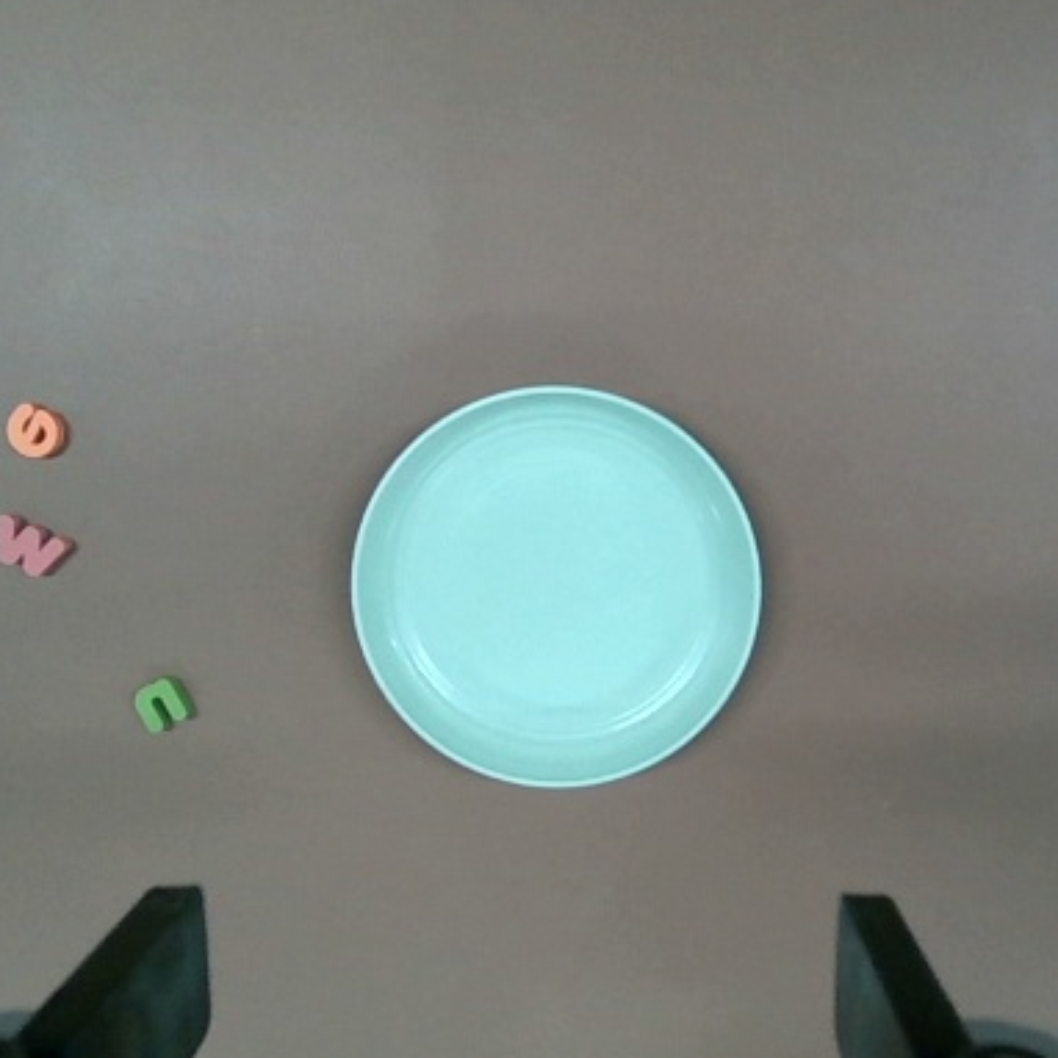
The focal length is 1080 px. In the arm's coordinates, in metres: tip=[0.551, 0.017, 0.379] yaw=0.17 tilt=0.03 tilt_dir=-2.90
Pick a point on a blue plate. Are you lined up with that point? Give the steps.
Blue plate: pixel (555, 585)
Spot straight below the gripper: (594, 558)
Offset right in the picture ≈ -0.020 m
Offset up in the picture ≈ -0.014 m
Picture right, in the arm's axes = (cos(yaw), sin(yaw)) = (cos(0.17), sin(0.17)) = (0.986, 0.169)
Picture up, in the arm's axes = (-sin(yaw), cos(yaw)) = (-0.169, 0.986)
Move = offset right · picture right + offset up · picture up = -0.020 · (0.986, 0.169) + (-0.014) · (-0.169, 0.986) = (-0.017, -0.017) m
Goal = tip + move = (0.551, 0.017) + (-0.017, -0.017) = (0.534, 0.000) m
Length of the move = √((-0.017)² + (-0.017)²) = 0.024 m
Lined up (within 0.02 m)? 0.024 ≥ 0.02, so no
